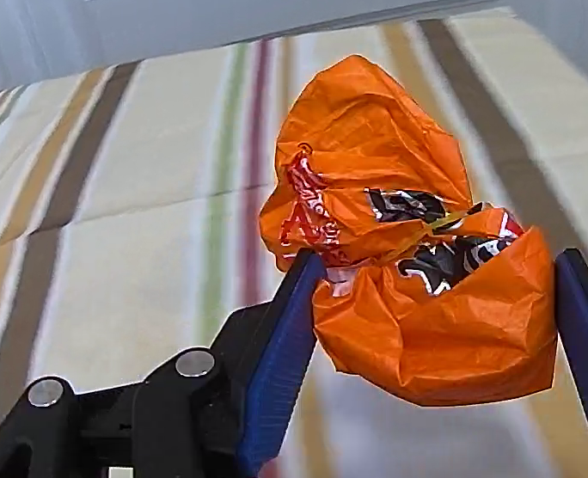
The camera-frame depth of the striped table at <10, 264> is 30 cm.
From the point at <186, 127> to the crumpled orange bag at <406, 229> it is 29 cm.
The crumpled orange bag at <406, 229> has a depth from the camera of 11 cm.
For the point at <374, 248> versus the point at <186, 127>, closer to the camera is the point at <374, 248>.
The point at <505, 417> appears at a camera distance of 19 cm.
